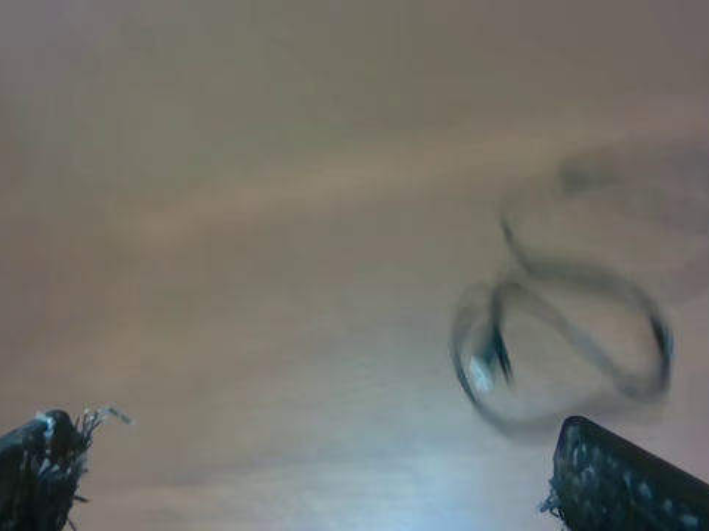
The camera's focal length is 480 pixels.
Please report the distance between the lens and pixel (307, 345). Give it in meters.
Around 0.442 m.

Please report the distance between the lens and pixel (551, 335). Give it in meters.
Around 0.414 m.

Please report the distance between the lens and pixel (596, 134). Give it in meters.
Around 0.552 m.

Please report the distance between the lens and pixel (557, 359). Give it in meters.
Around 0.401 m.

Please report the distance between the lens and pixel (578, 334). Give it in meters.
Around 0.412 m.

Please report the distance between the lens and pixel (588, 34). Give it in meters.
Around 0.522 m.

